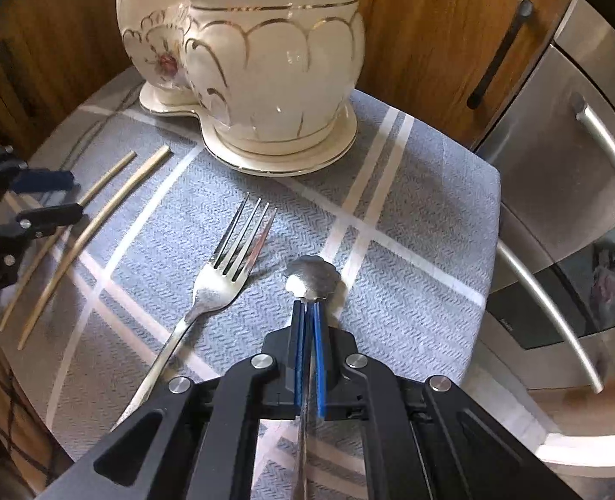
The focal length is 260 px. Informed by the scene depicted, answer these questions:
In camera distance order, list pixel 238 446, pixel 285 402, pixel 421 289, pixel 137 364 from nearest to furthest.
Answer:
pixel 238 446, pixel 285 402, pixel 137 364, pixel 421 289

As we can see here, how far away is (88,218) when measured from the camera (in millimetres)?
137

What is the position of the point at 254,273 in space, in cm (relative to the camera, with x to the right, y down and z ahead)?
(-2.7, 1.2, 13.5)

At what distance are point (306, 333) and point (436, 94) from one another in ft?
0.984

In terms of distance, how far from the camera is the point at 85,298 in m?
0.117

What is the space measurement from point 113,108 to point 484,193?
34.8 cm

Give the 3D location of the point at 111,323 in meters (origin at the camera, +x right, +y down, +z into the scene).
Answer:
(-0.111, 0.042, 0.115)

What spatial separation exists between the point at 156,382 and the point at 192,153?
14.7cm

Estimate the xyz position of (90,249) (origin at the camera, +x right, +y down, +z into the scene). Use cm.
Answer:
(-14.2, 0.0, 13.0)

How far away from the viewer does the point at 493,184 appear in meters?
0.180

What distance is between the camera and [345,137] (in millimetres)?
146

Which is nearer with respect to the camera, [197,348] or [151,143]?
[197,348]

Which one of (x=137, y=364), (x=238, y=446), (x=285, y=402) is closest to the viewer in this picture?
(x=238, y=446)

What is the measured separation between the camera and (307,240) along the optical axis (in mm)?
145

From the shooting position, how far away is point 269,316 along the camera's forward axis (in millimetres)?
127

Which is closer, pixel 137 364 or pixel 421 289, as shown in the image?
pixel 137 364

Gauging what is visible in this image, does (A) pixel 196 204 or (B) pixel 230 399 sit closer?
(B) pixel 230 399

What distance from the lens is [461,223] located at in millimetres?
159

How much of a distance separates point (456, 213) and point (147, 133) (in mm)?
242

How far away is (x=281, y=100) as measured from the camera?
0.098 metres

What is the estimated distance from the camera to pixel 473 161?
185 mm

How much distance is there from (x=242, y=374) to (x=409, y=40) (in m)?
0.335

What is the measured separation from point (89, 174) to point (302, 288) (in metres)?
0.189
